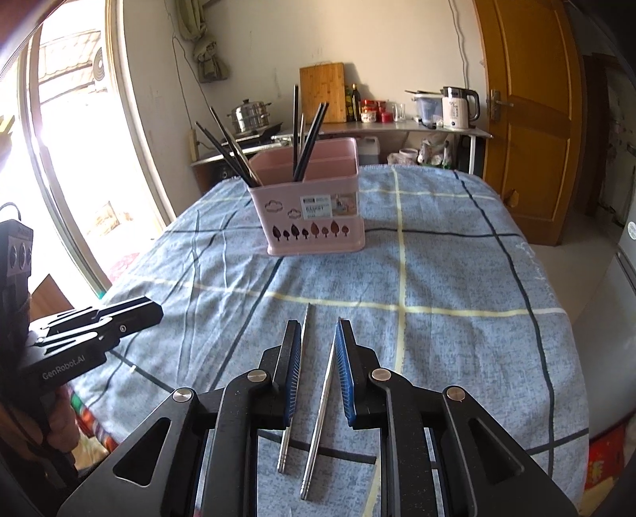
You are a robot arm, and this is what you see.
The range from the camera to the point at (210, 94) is 54.9 inches.
The camera sees the point at (276, 94) at a depth of 56.1 inches.
The photo places the bench located at (457, 278) at a depth of 10.2 inches.
Out of the point at (455, 102) and the point at (427, 358), the one further from the camera is the point at (455, 102).
The camera's distance to the point at (398, 77) comes out to 45.6 inches.
From where the picture was taken, the point at (144, 344) is about 10.1 inches away.
In this image, the depth of the point at (260, 395) is roughly 2.8 inches.
